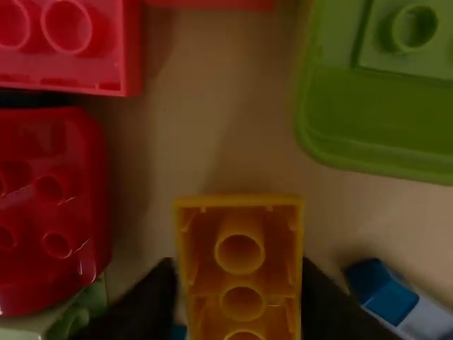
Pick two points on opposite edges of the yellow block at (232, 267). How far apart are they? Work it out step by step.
Actual span ~ 3.4 cm
Opposite edges: (178, 267), (301, 267)
Span in the image = 301 - 178 = 123 px
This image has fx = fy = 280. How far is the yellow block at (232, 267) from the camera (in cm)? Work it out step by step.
Depth = focal length * actual span / span in the image = 280 * 3.4 / 123 = 7.7 cm
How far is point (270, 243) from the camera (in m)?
0.08
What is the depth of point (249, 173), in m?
0.09
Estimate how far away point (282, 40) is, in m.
0.08
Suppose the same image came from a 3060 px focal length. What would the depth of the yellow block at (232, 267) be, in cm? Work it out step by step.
Depth = focal length * actual span / span in the image = 3060 * 3.4 / 123 = 84.6 cm
